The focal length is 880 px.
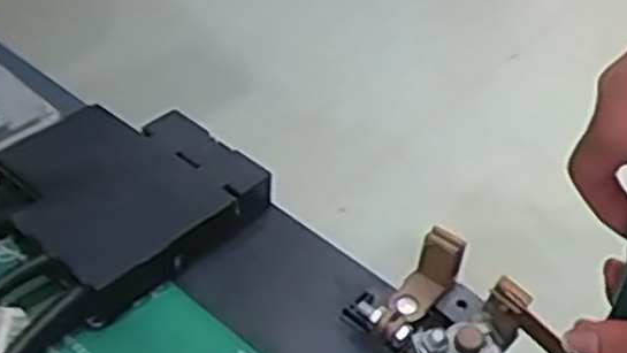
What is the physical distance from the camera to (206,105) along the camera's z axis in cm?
144.6

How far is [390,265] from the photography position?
1.045 meters

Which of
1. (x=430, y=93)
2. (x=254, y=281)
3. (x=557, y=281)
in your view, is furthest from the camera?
(x=430, y=93)

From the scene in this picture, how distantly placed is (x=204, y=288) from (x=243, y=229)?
0.167 ft

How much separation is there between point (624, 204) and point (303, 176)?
81.1 centimetres

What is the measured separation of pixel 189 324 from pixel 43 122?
0.259 metres

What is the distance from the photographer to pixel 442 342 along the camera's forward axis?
0.490 meters

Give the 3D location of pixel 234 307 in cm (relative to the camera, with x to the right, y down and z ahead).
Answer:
(-4.9, 8.1, 55.2)

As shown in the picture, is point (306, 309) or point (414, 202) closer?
point (306, 309)

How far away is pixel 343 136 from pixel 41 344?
82.0cm

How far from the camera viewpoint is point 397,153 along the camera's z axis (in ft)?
4.151

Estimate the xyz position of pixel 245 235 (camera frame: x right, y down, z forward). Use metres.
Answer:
(-0.045, 0.039, 0.591)

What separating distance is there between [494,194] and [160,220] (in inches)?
26.34

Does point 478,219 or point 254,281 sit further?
point 478,219

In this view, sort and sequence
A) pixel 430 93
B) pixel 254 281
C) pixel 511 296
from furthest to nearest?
pixel 430 93 > pixel 254 281 > pixel 511 296

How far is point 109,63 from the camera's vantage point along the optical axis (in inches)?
52.78

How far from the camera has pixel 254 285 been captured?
56.7 centimetres

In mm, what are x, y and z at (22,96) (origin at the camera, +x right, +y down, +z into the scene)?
(-237, -66, 725)

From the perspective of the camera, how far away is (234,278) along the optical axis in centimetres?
57.1

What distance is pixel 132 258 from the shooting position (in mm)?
534

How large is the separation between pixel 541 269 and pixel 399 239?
0.171 meters

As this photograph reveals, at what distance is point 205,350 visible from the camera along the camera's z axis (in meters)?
0.525

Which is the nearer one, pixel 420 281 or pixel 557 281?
pixel 420 281
